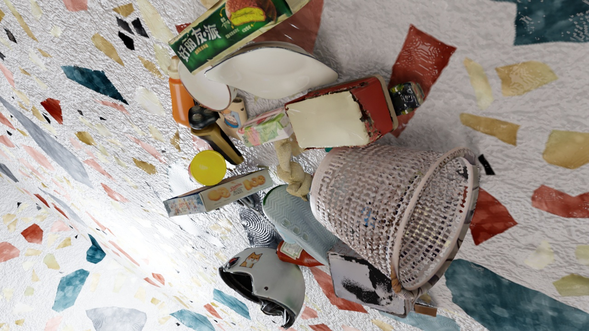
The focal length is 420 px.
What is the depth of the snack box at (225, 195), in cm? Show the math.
Edge pixels: (167, 212), (270, 176)
Actual span parallel to the image plane ≈ 24.2 cm
Apparent span = sqrt((270 - 167)^2 + (212 - 176)^2) = 109 px
Distance = focal length * actual span / apparent span = 420 * 24.2 / 109 = 93.2 cm
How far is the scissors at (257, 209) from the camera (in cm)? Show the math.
Edge pixels: (237, 201), (275, 229)
Actual span parallel to the image plane ≈ 12.3 cm
Apparent span = sqrt((275 - 237)^2 + (229 - 201)^2) = 47 px
Distance = focal length * actual span / apparent span = 420 * 12.3 / 47 = 109.9 cm
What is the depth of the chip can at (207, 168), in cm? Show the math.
Edge pixels: (188, 168), (226, 168)
Actual span parallel to the image plane ≈ 8.5 cm
Apparent span = 226 - 188 = 38 px
Distance = focal length * actual span / apparent span = 420 * 8.5 / 38 = 93.9 cm
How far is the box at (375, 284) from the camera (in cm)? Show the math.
Edge pixels: (333, 245), (434, 316)
Actual span parallel to the image plane ≈ 27.3 cm
Apparent span = sqrt((434 - 333)^2 + (316 - 245)^2) = 123 px
Distance = focal length * actual span / apparent span = 420 * 27.3 / 123 = 93.2 cm
